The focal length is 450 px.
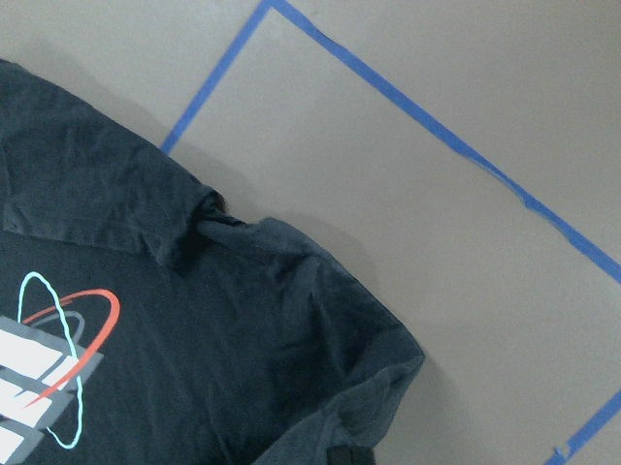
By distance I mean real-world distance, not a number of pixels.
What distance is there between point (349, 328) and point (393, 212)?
0.327 feet

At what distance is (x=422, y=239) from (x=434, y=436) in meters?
0.16

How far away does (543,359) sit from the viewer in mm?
342

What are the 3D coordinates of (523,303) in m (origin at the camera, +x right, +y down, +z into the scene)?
(0.162, 0.056, 0.343)

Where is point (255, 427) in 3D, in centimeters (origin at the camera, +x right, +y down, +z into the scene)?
(-4.7, 16.5, 37.5)

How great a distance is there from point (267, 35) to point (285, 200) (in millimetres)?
138

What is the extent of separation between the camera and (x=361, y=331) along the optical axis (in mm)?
359

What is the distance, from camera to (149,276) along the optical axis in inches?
15.63

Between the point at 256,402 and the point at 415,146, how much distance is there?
0.25 meters

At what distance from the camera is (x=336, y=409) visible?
0.20 metres

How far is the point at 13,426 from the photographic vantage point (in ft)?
1.42

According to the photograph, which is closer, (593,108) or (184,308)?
(593,108)

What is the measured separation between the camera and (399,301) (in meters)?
0.36

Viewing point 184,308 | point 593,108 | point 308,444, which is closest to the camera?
point 308,444

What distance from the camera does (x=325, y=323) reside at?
14.27 inches

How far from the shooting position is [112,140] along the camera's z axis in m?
0.38

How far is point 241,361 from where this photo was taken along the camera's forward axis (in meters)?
0.38

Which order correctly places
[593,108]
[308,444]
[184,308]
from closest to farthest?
1. [308,444]
2. [593,108]
3. [184,308]

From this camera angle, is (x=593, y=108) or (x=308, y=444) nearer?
(x=308, y=444)

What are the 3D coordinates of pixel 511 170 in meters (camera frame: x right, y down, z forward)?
(0.152, -0.046, 0.341)

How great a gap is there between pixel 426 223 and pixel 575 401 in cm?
17.5

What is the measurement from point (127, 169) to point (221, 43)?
134 mm

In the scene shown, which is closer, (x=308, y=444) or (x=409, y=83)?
(x=308, y=444)
